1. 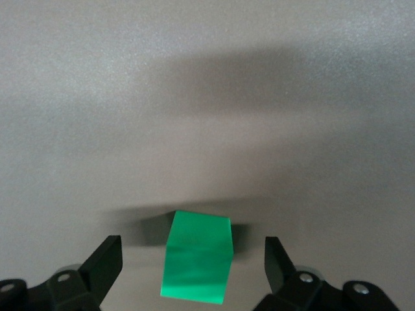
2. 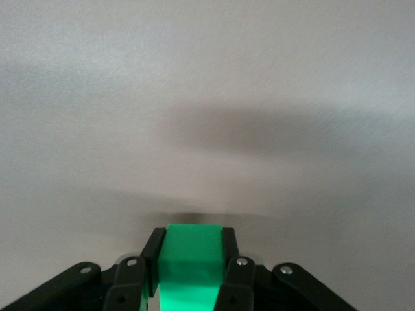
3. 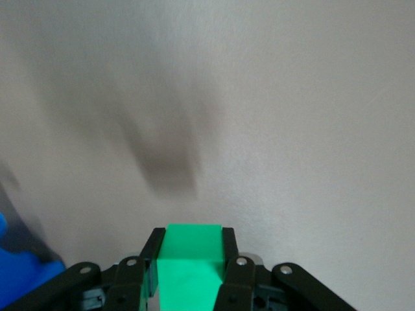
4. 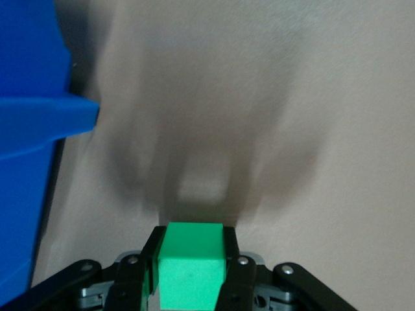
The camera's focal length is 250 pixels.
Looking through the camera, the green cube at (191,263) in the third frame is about 121 mm away.
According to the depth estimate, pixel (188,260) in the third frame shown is 121 mm from the camera.
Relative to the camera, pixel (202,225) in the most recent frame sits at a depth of 152 mm.
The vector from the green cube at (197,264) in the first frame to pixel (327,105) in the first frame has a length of 106 mm.
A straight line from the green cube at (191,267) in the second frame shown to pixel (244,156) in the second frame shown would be 77 mm long.
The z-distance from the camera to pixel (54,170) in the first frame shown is 148 mm.
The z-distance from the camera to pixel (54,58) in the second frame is 157 mm.
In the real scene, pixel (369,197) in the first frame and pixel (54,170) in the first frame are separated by 185 mm, point to point.
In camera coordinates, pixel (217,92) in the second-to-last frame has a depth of 197 mm.
